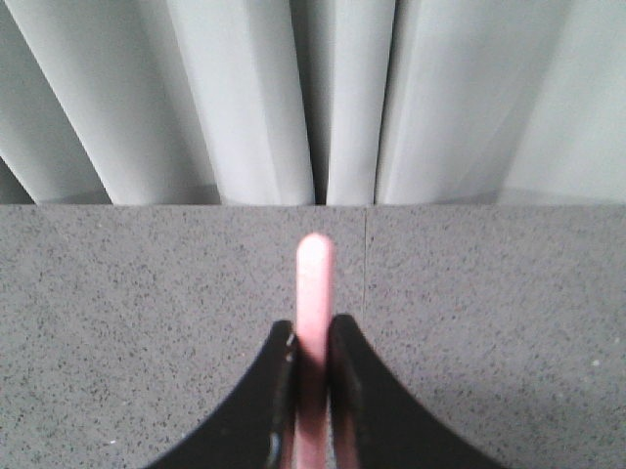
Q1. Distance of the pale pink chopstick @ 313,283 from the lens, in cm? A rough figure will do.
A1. 10 centimetres.

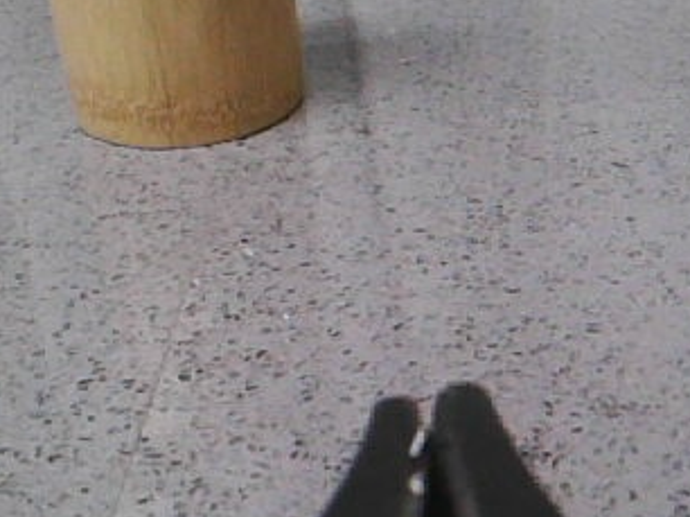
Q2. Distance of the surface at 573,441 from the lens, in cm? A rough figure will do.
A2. 23 centimetres.

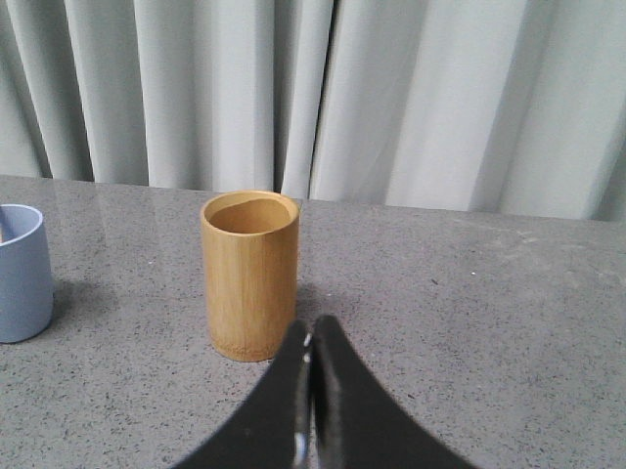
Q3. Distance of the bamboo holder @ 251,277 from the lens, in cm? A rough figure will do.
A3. 37 centimetres.

